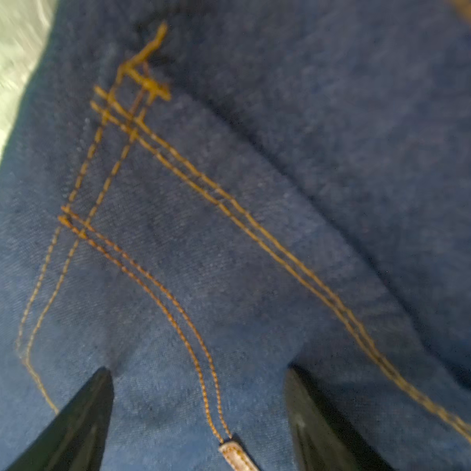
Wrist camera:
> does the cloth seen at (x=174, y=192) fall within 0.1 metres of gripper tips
yes
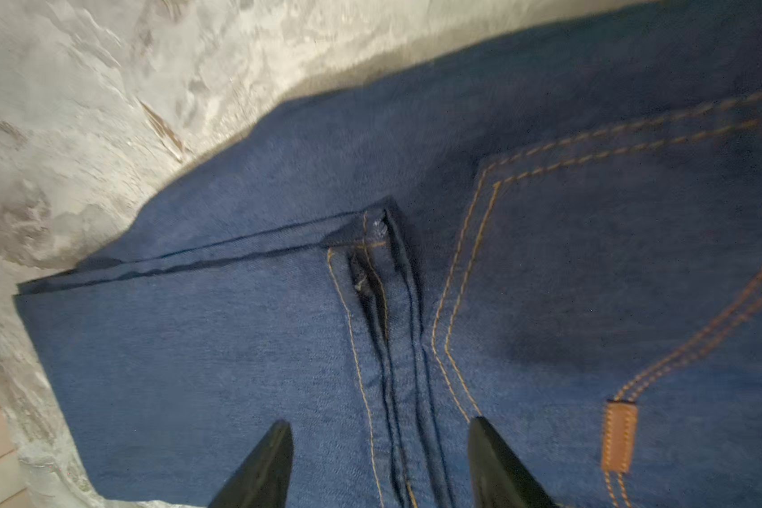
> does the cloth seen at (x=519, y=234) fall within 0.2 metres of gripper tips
yes
